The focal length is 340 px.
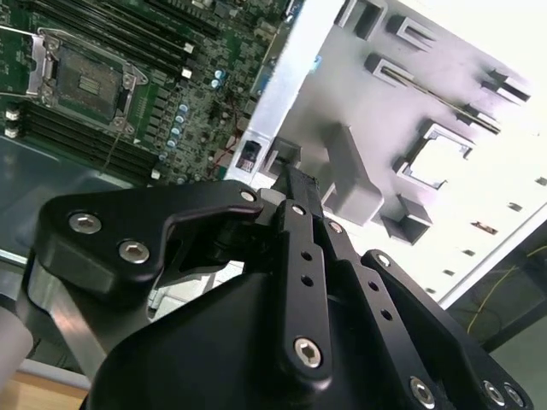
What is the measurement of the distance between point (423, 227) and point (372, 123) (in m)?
0.13

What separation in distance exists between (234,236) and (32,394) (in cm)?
116.7

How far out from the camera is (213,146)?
0.36 m

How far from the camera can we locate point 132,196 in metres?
0.09

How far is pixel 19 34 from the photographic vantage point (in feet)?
1.00

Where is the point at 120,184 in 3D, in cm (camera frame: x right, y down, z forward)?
(-17.2, -2.1, 38.2)

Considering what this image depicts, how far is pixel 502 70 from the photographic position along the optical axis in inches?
12.35

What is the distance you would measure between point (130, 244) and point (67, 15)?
32.1 cm

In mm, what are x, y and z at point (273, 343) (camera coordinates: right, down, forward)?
(0, 27, 64)

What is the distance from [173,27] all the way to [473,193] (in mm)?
369

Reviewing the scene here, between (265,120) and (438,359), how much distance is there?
0.454 feet

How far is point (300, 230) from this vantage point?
106 millimetres

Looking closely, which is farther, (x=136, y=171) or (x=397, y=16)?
(x=136, y=171)

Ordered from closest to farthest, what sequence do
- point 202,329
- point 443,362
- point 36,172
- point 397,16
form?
point 202,329 → point 443,362 → point 397,16 → point 36,172

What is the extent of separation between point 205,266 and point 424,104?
1.031 ft

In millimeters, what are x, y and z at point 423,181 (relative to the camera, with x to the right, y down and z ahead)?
(166, -24, 370)

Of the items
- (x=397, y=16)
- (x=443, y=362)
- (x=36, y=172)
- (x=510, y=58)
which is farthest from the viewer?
(x=36, y=172)

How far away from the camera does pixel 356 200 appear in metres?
0.24

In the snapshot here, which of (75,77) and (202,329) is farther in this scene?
(75,77)

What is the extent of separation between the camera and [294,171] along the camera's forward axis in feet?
0.53

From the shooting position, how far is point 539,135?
35.9 cm

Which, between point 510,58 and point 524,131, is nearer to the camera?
point 510,58

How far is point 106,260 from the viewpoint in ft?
0.21
